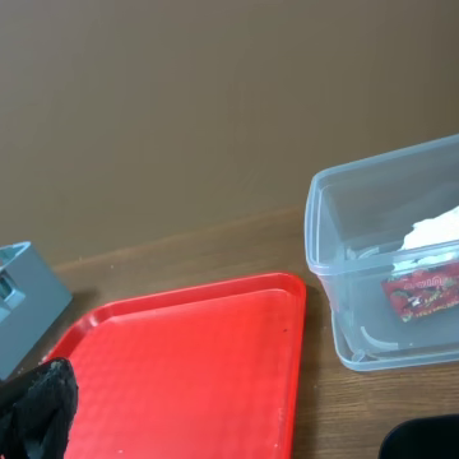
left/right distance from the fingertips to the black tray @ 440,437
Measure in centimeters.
Just about 9.3 centimeters to the right.
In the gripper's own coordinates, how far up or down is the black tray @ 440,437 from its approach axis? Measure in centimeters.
It's 13.2 centimeters down.
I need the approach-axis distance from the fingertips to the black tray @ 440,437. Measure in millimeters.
The black tray @ 440,437: 90 millimeters.
